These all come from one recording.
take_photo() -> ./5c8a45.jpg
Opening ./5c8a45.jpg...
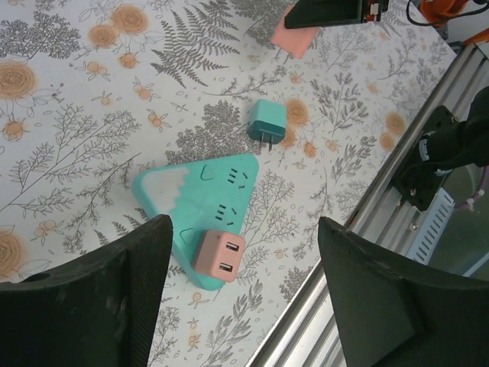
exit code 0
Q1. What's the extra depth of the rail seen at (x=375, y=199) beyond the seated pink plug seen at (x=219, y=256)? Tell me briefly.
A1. I'd say 17.5 centimetres.

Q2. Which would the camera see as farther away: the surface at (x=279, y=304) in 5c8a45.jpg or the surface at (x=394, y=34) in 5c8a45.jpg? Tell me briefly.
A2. The surface at (x=394, y=34) in 5c8a45.jpg, by depth.

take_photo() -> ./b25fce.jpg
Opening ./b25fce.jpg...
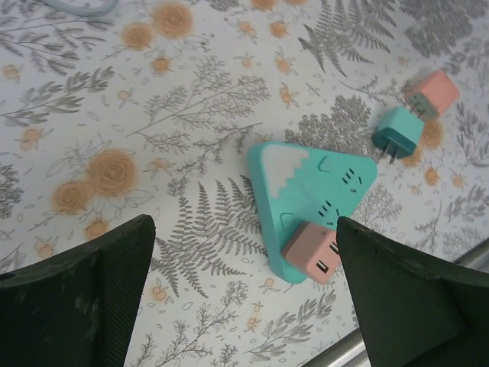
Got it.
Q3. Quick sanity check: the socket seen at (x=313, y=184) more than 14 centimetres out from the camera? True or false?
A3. True

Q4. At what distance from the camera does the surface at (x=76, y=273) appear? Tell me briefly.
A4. I'd say 8.2 centimetres.

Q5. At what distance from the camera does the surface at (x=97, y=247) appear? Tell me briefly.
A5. 9.9 centimetres, roughly.

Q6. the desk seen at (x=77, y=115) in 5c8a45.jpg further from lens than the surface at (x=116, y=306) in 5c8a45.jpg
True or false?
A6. True

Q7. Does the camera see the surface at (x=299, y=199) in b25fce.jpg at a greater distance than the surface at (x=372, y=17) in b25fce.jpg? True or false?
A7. False

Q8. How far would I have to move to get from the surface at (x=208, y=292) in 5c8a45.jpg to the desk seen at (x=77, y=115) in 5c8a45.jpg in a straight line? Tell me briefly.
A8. Just about 23.3 centimetres.

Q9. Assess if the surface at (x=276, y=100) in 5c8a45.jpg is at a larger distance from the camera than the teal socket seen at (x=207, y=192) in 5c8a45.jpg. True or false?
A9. True

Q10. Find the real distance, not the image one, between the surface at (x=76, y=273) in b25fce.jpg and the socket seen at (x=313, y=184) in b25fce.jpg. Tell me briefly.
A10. Around 23.3 centimetres.

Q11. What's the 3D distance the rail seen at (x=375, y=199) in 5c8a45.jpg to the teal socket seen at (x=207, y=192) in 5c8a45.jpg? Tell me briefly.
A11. They're about 25.6 centimetres apart.

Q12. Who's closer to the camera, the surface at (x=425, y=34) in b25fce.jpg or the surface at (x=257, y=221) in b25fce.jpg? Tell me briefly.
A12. The surface at (x=257, y=221) in b25fce.jpg, by the look of it.

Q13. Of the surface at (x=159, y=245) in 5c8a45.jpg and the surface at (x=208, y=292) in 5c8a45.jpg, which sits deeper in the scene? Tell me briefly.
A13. I'd go with the surface at (x=208, y=292) in 5c8a45.jpg.

